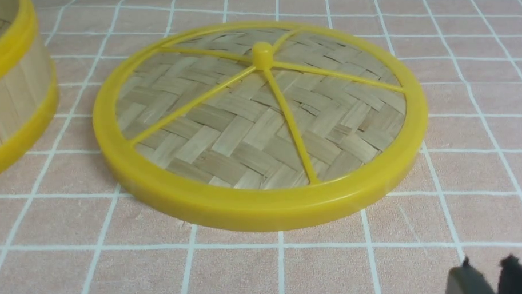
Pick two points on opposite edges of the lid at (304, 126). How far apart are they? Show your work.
Physical size: about 20.8 cm
Endpoints: (95, 126), (425, 126)
Size in pixels = 425 - 95 = 330 px
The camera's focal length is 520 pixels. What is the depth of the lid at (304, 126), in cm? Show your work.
Distance from the camera = focal length * physical size / size in pixels = 520 * 20.8 / 330 = 32.8 cm
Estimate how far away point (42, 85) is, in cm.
34.9
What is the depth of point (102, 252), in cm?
27.9
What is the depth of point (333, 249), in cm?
28.2
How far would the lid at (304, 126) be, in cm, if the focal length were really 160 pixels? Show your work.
Distance from the camera = focal length * physical size / size in pixels = 160 * 20.8 / 330 = 10.1 cm
